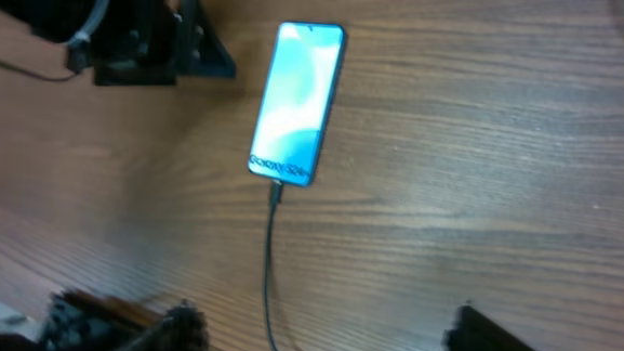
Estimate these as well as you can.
depth of the phone
A: 84 mm
B: 169 mm
C: 342 mm
-> C: 342 mm
How long is the phone?
A: 81 mm
B: 42 mm
C: 156 mm
-> C: 156 mm
